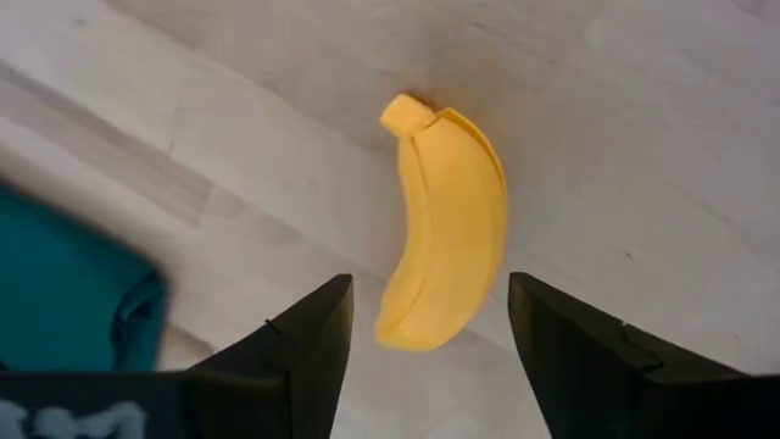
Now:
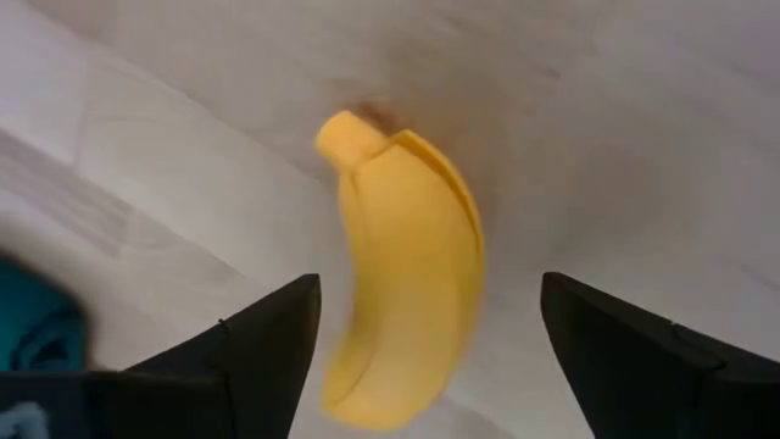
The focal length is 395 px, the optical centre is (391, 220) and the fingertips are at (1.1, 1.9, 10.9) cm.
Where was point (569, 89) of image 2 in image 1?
[568, 74]
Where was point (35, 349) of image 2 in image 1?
[131, 306]
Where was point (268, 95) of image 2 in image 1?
[336, 87]
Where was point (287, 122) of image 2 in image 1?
[350, 107]
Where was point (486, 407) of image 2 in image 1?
[506, 338]
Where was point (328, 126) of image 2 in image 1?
[391, 105]
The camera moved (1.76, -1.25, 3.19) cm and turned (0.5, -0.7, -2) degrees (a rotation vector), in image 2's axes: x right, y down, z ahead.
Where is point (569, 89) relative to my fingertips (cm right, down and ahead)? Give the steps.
In image 1: (568, 74)
Lens distortion: small
Corrected for the turn = (568, 74) rotated by (-0.5, 0.7, 2) degrees = (578, 83)
Parallax in x = 578 - 569 = 9 px, too small to triangulate
Estimated depth ~ 9.2 cm
Right of the camera = (x - centre x) * depth / focal length = (569 - 391) * 9.2 / 395 = 4.1 cm
Down from the camera = (y - centre y) * depth / focal length = (89 - 220) * 9.2 / 395 = -3.1 cm
Offset = (right, down, depth) - fingertips = (4.1, -3.1, 9.2) - (1.1, 1.9, 10.9) = (3.0, -5.0, -1.7) cm
If I closed now, would that point be between the fingertips? no
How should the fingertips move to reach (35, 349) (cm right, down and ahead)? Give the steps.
In image 1: (131, 306)
Lens distortion: small
Corrected for the turn = (131, 306) rotated by (-0.5, 0.7, 2) degrees = (135, 300)
Parallax in x = 135 - 35 = 100 px
Pixels from centre = 135 - 391 = -256 px
Depth = (focal length * move right - pixels from centre * move ahead) / parallax = (395 * 1.76 - (-256) * 3.19) / 100 = (695.2 - (-816.64)) / 100 = 1511.84 / 100 = 15.1 cm
Right of the camera ~ -13.8 cm
Down from the camera ~ 5.0 cm
Offset = (right, down, depth) - fingertips = (-13.8, 5.0, 15.1) - (1.1, 1.9, 10.9) = (-14.9, 3.1, 4.2) cm
If I closed now, would that point be between the fingertips? no
